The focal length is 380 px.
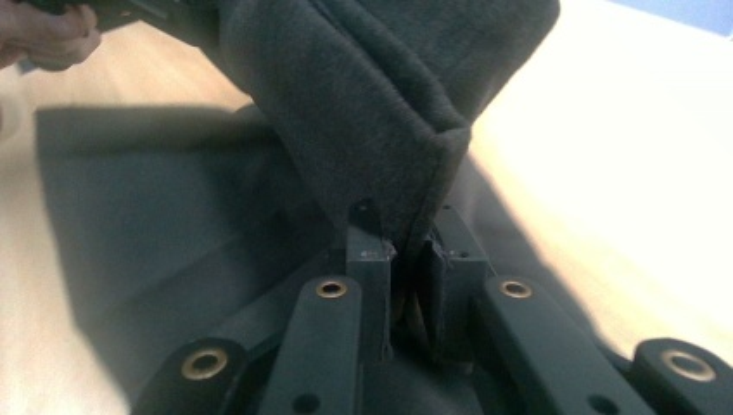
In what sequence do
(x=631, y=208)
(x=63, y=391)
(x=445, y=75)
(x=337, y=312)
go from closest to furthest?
(x=337, y=312) < (x=445, y=75) < (x=63, y=391) < (x=631, y=208)

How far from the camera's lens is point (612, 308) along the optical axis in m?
0.193

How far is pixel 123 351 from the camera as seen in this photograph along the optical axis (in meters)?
0.176

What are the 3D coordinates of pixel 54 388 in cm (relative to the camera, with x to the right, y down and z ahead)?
(-13.9, 8.1, 16.7)

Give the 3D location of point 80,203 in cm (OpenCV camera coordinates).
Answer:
(-18.0, -0.2, 23.5)

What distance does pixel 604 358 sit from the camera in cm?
5.3

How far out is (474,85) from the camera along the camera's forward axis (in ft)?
0.311

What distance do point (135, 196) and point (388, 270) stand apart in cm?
22.0

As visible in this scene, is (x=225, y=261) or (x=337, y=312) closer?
(x=337, y=312)

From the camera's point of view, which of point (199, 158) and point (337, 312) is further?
point (199, 158)

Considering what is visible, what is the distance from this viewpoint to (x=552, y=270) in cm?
20.8

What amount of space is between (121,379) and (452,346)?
165mm

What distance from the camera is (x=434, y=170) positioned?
0.268 ft

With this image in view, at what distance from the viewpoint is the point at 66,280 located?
0.200m

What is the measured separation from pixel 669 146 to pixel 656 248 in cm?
9.7

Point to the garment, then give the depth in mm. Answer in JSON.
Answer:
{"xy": [381, 111], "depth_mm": 88}

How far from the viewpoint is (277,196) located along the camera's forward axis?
0.230 m

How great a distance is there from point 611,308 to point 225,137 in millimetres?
261
